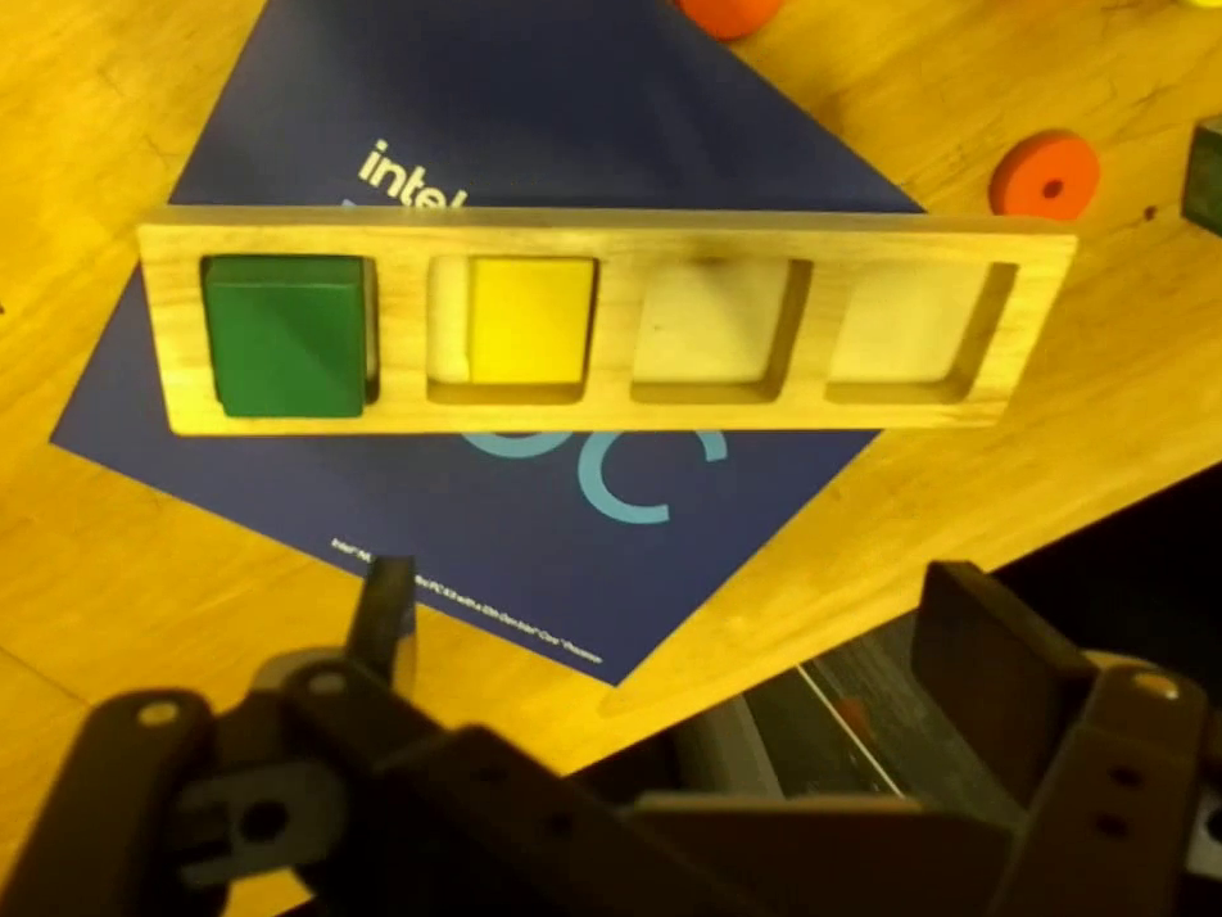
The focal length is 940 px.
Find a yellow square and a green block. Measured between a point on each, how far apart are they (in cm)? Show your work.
Yellow square: at (534, 323), depth: about 22.3 cm
Green block: at (286, 338), depth: about 20.6 cm
Gap across the image: about 5.5 cm
Depth gap = 22.3 - 20.6 = 1.7 cm
Straight-line distance = sqrt(gap across the image^2 + depth gap^2) = sqrt(5.5^2 + 1.7^2) = 5.8 cm
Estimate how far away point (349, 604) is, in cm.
44.9
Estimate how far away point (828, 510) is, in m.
0.438
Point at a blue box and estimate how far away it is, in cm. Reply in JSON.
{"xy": [515, 116], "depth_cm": 20.7}
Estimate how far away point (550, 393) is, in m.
0.238
